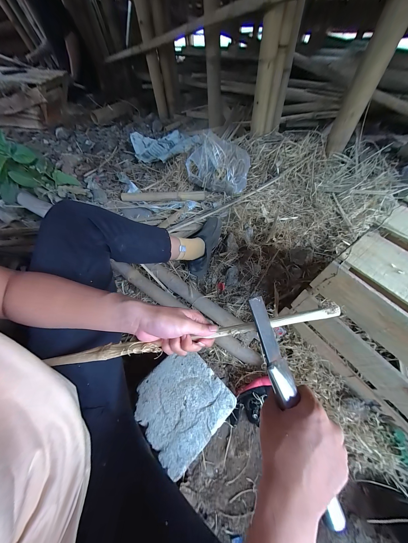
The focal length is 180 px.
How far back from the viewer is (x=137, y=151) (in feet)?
4.018

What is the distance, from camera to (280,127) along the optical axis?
1.340 m

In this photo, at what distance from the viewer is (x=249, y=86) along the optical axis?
4.379 feet

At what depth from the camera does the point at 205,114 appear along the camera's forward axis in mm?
1452

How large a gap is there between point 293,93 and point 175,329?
180.5 centimetres

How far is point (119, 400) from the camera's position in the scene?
0.339 m

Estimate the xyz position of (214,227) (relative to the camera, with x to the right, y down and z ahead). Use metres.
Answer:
(0.045, -0.186, 0.758)

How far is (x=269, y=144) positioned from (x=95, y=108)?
160.8cm

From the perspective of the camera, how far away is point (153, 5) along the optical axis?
126.0 centimetres

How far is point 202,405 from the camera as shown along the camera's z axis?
0.414 m

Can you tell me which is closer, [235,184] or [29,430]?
[29,430]

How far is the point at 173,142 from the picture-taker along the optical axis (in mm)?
1249

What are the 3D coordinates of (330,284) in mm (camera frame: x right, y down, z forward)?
(248, 26, 352)

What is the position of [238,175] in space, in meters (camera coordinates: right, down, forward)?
(0.166, -0.455, 0.851)

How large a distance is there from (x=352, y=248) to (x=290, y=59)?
1.233 metres

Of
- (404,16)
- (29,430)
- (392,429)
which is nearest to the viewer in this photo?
(29,430)

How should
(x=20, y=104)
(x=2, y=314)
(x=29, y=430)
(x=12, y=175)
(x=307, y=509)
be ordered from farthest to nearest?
1. (x=20, y=104)
2. (x=12, y=175)
3. (x=2, y=314)
4. (x=29, y=430)
5. (x=307, y=509)

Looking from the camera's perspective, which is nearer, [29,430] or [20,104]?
[29,430]

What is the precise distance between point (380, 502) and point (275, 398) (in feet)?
1.484

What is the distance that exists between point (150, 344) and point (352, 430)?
19.74 inches

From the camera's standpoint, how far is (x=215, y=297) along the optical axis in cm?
66.8

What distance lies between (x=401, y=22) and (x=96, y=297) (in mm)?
1276

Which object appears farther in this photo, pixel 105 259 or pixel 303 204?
pixel 303 204
